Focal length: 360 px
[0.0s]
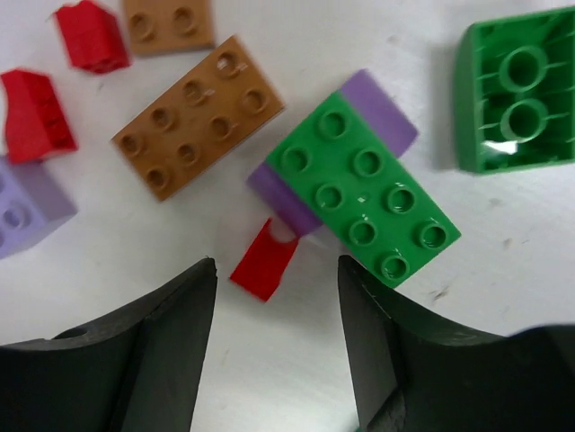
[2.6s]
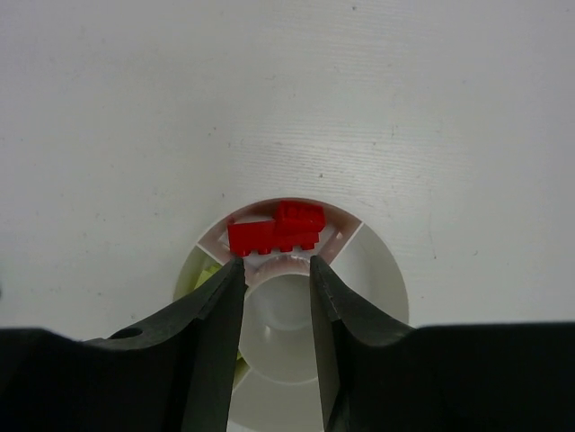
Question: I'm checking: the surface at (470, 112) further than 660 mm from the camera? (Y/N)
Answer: N

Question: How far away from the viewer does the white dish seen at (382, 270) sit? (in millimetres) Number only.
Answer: 224

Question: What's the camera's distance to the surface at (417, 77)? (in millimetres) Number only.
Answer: 317

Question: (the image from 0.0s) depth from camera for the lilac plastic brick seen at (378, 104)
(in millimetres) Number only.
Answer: 130

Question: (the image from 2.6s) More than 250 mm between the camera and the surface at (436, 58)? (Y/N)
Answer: Y

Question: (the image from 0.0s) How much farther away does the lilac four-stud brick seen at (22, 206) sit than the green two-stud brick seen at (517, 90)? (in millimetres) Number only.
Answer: 25

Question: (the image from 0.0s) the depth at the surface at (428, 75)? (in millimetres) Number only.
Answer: 132

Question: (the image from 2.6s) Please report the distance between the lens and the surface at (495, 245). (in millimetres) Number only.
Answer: 317

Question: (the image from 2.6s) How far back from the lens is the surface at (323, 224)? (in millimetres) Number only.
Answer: 242

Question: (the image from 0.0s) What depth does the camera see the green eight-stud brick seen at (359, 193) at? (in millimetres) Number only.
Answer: 115

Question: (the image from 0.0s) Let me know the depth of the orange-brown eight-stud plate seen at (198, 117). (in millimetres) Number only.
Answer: 133

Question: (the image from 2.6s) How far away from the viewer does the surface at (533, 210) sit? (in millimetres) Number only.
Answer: 319

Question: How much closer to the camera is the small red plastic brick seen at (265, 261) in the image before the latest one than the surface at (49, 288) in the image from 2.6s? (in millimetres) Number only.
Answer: 167

